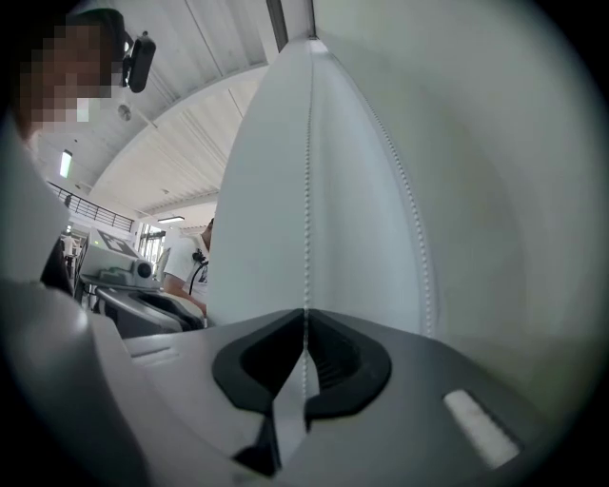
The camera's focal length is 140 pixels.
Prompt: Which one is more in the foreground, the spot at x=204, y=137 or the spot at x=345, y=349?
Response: the spot at x=345, y=349

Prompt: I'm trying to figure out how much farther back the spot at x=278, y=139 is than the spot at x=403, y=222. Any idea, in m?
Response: 0.032 meters

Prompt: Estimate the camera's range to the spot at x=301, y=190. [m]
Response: 0.135 meters

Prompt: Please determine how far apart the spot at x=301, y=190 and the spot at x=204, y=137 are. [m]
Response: 2.435 meters

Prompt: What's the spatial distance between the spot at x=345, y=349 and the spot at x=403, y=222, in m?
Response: 0.118 meters

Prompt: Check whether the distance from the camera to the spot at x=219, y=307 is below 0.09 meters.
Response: nope

